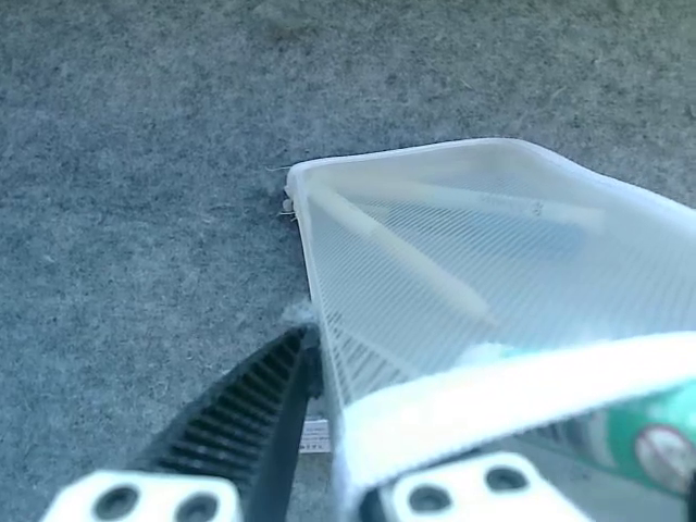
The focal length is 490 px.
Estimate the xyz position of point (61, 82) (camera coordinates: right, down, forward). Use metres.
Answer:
(-0.162, -0.102, 0.280)

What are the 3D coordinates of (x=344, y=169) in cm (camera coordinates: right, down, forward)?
(-0.2, -5.0, 26.5)

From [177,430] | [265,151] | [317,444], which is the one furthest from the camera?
[265,151]

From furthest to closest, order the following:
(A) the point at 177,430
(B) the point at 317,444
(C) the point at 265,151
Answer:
(C) the point at 265,151 → (B) the point at 317,444 → (A) the point at 177,430

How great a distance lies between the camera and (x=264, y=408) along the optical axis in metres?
0.10

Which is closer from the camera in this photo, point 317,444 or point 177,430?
point 177,430

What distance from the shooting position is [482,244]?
0.25 m

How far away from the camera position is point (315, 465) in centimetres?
24.9

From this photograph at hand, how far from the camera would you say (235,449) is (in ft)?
0.30

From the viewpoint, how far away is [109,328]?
0.856 ft

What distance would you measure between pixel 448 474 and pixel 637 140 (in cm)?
26.0

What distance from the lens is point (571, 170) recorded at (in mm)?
266

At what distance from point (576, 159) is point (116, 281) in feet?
0.84

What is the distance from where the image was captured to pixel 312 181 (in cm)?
26.8

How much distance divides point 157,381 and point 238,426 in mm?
181

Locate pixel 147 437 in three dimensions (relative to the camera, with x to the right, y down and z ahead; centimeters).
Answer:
(-10.3, 9.0, 25.3)

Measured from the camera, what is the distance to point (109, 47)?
0.927ft

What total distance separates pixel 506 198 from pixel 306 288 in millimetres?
116

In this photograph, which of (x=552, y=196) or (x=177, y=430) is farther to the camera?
(x=552, y=196)

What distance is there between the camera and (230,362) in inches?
10.13

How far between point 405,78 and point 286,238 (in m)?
0.11

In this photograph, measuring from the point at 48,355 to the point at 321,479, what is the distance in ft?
0.52

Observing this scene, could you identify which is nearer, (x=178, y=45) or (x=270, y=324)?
(x=270, y=324)
